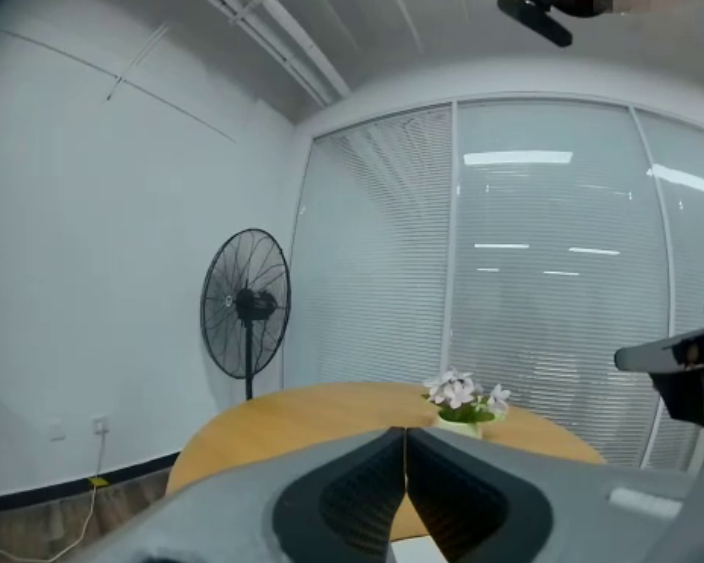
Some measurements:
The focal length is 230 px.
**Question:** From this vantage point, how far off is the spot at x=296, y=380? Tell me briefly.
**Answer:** About 144.1cm from the camera.

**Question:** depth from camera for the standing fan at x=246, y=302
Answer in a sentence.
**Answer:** It's roughly 119.2cm from the lens.

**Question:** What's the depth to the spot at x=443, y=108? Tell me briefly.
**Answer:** Somewhere near 120.5cm.

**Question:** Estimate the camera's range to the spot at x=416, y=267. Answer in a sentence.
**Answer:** The camera is 112.2cm from the spot at x=416, y=267.

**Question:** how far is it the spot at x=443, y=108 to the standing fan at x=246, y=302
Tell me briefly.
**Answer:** Around 160.5cm, point to point.

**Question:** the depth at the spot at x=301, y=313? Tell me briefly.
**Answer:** Around 149.1cm.

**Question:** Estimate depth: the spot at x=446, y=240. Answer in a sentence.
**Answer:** I'd say 106.2cm.

